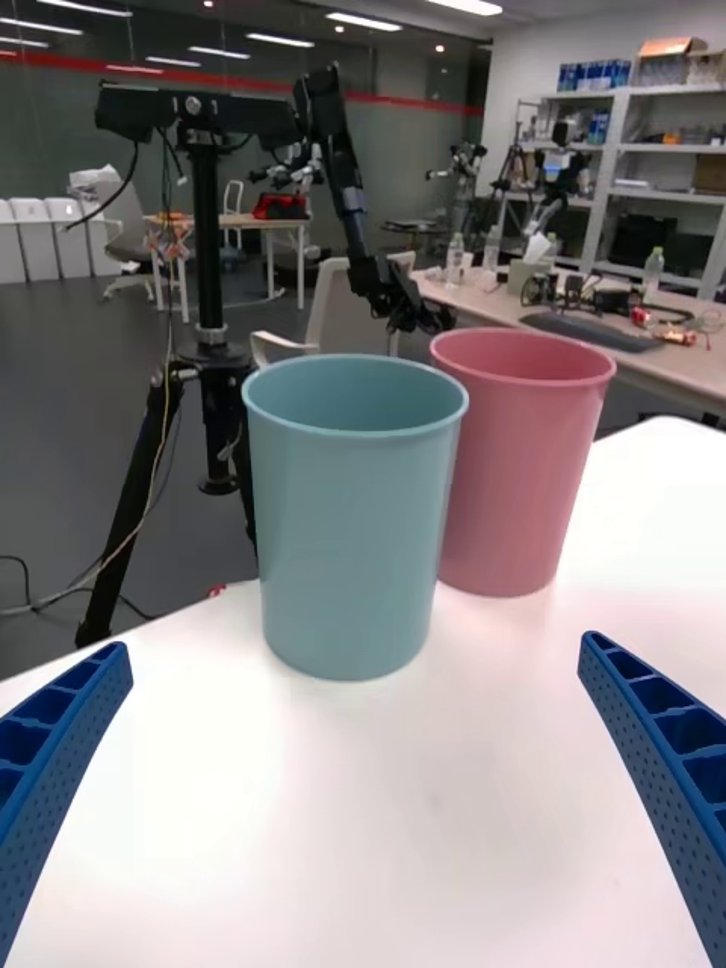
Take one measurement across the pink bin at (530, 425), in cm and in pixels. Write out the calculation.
True span ≈ 26.2 cm
Opposite edges: (523, 331), (523, 593)
Span in the image = 593 − 331 = 262 px
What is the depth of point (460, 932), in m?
0.321
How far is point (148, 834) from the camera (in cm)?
36.4
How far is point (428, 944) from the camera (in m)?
0.315
